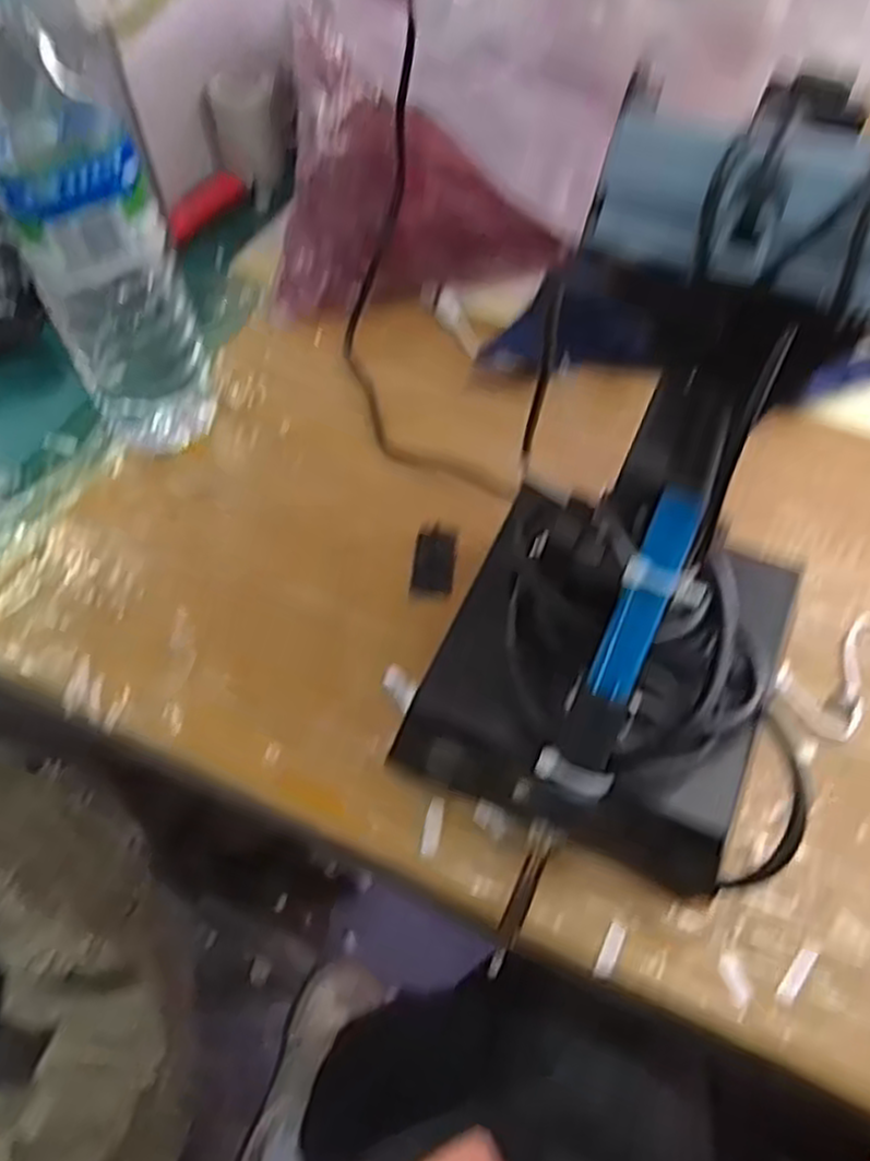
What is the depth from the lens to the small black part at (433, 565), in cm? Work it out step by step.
Edges: (439, 525), (429, 597)
Physical size parallel to the image plane ≈ 3.5 cm
Apparent size = √((439 − 429)² + (597 − 525)²) = 73 px
Focal length ≈ 840 px
Distance from the camera = focal length × physical size / apparent size = 840 × 3.5 / 73 = 40.3 cm
